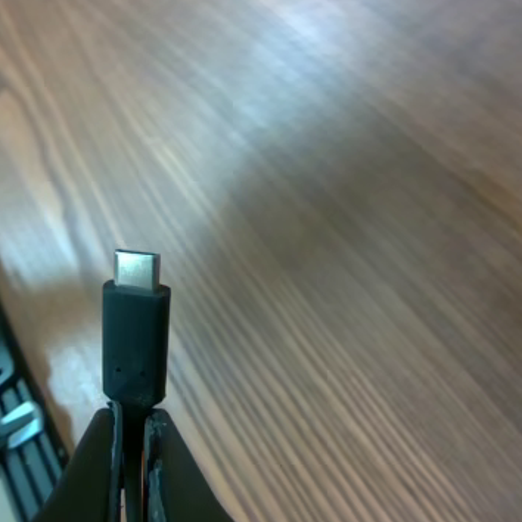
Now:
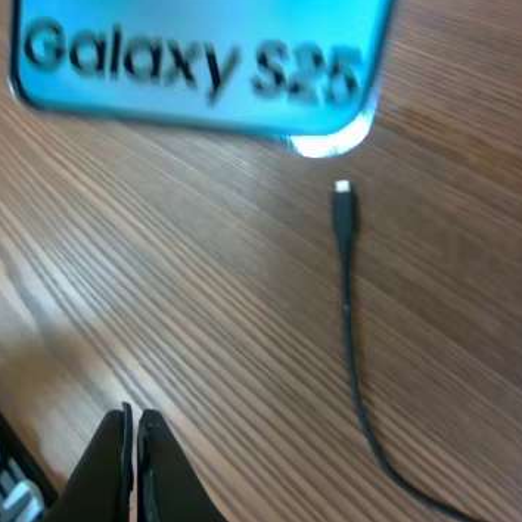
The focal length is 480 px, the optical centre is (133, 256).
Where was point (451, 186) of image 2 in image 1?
[501, 245]
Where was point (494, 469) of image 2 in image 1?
[472, 486]
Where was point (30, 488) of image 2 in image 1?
[34, 409]
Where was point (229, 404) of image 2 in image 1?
[247, 380]
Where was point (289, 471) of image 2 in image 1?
[287, 449]
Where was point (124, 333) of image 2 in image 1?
hidden
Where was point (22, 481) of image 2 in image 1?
[27, 402]
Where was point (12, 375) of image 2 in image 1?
[40, 307]
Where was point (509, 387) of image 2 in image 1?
[504, 421]
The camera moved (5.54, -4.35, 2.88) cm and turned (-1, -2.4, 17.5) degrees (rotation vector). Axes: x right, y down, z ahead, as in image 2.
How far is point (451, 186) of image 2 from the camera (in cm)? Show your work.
In image 1: (501, 245)
Lens distortion: small
Without the rotation = (501, 245) rotated by (1, 2.4, -17.5) degrees = (512, 119)
Disparity in y = 119 - 186 = -67 px
Pixels from centre = 119 - 256 = -137 px
Depth = (focal length * move down - pixels from centre * move ahead) / disparity = (480 * (-4.35) - (-137) * 2.88) / (-67) = (-2088 - (-394.56)) / (-67) = -1693.44 / (-67) = 25.3 cm
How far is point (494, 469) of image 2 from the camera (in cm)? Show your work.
In image 1: (472, 486)
Lens distortion: small
Without the rotation = (472, 486) rotated by (1, 2.4, -17.5) degrees = (555, 365)
Disparity in y = 365 - 469 = -104 px
Pixels from centre = 365 - 256 = 109 px
Depth = (focal length * move down - pixels from centre * move ahead) / disparity = (480 * (-4.35) - 109 * 2.88) / (-104) = (-2088 - 313.92) / (-104) = -2401.92 / (-104) = 23.1 cm
